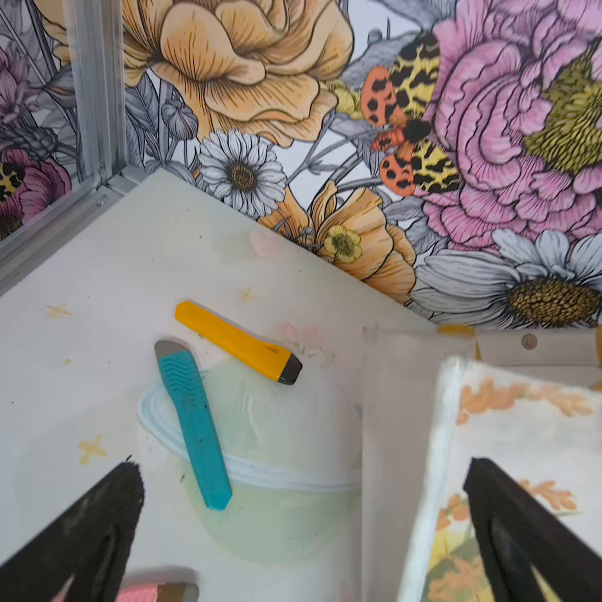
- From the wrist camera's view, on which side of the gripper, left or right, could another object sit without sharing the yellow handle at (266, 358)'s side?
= right
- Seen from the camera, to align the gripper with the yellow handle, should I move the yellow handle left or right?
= right
